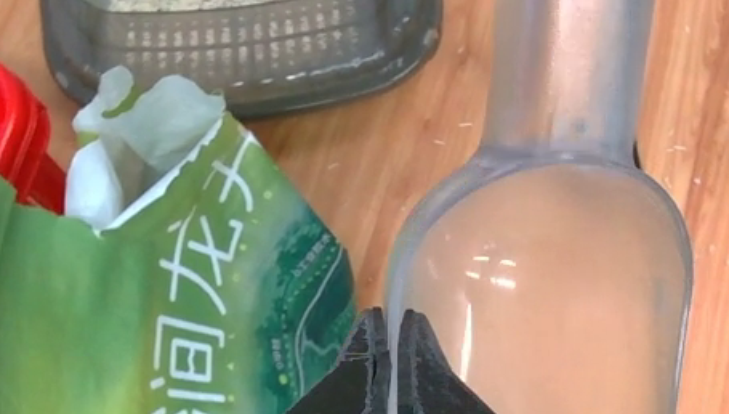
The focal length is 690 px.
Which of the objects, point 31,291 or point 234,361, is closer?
point 31,291

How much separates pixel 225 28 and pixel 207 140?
7.90 inches

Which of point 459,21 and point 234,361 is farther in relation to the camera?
point 459,21

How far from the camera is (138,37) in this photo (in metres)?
0.450

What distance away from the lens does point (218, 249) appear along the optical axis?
314 millimetres

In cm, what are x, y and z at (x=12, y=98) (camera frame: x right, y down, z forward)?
(-12.4, -3.8, 25.3)

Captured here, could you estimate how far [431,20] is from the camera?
443 millimetres

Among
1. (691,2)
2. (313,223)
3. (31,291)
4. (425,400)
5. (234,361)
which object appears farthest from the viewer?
(691,2)

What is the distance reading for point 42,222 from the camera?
0.246 meters

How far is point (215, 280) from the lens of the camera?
311mm

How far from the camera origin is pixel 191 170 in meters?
0.274

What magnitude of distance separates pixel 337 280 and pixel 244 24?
0.604ft

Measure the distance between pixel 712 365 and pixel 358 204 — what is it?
10.39 inches

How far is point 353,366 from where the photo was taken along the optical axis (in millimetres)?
111

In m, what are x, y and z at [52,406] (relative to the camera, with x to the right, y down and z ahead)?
(-0.105, 0.067, 0.233)

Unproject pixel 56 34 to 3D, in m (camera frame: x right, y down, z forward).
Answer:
(-0.189, -0.105, 0.441)

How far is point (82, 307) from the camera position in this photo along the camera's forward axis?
252 mm

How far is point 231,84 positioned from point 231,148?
0.467 ft

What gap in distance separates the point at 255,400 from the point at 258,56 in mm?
221

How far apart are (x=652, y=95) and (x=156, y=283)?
382mm

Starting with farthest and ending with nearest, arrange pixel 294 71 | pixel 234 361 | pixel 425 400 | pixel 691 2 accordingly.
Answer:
pixel 691 2 > pixel 294 71 > pixel 234 361 > pixel 425 400

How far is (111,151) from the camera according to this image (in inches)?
10.42
